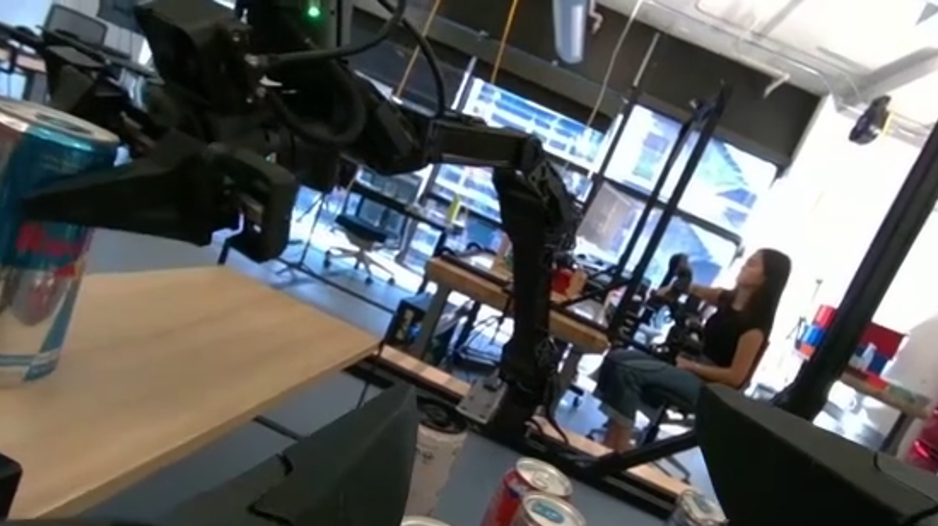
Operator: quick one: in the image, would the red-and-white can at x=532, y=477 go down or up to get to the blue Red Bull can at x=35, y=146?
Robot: Up
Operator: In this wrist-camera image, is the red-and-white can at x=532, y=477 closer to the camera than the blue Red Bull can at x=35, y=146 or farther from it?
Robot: Farther
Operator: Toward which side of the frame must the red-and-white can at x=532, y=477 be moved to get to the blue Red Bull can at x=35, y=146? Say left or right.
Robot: Left
